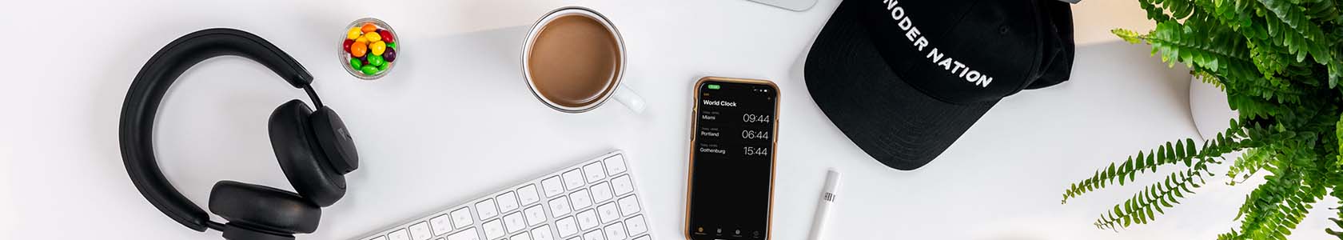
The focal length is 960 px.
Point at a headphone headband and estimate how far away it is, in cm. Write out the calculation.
Position in the image: (155, 93)
Opposite edges: (136, 186), (241, 31)
Size in the image = √((241 - 136)² + (186 - 31)²) = 187 px
True size ≈ 15.8 cm
Depth = focal length · true size / size in the image = 960 · 15.8 / 187 = 81.1 cm
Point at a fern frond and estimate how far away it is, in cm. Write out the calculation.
Position in the image: (1161, 160)
Opposite edges: (1064, 190), (1245, 134)
Size in the image = √((1245 - 1064)² + (190 - 134)²) = 189 px
True size ≈ 13.8 cm
Depth = focal length · true size / size in the image = 960 · 13.8 / 189 = 70.1 cm
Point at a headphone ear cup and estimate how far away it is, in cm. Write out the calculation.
Position in the image: (304, 154)
Opposite edges: (280, 106), (328, 206)
Size in the image = √((328 - 280)² + (206 - 106)²) = 111 px
True size ≈ 8.9 cm
Depth = focal length · true size / size in the image = 960 · 8.9 / 111 = 77.0 cm
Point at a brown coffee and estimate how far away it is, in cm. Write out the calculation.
Position in the image: (574, 61)
Opposite edges: (541, 94), (606, 29)
Size in the image = √((606 - 541)² + (94 - 29)²) = 92 px
True size ≈ 8.0 cm
Depth = focal length · true size / size in the image = 960 · 8.0 / 92 = 83.5 cm
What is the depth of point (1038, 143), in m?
0.883
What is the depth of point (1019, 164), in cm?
88.4
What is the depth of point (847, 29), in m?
0.847
